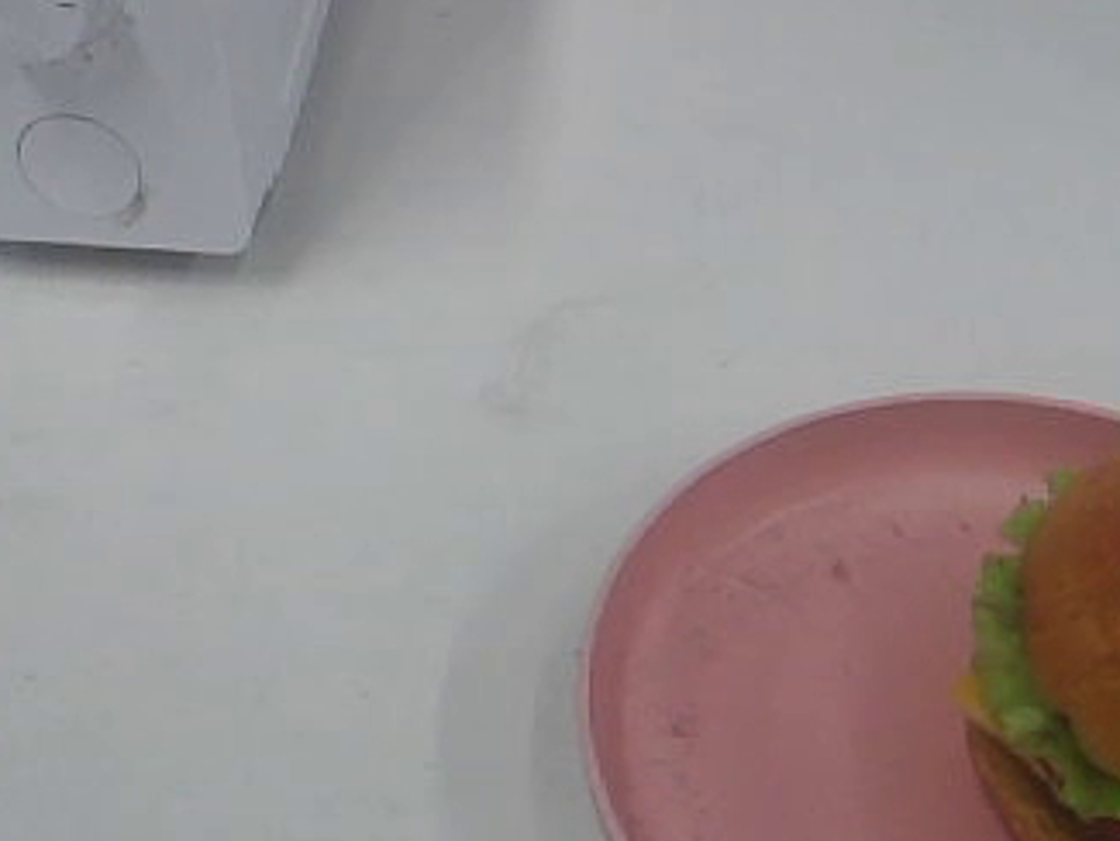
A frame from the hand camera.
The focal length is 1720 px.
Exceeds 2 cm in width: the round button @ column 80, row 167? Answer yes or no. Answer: yes
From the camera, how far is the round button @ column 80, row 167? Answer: 50.1 cm
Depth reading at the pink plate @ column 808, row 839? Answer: 39.2 cm
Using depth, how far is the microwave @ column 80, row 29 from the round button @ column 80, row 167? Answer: 5.9 cm
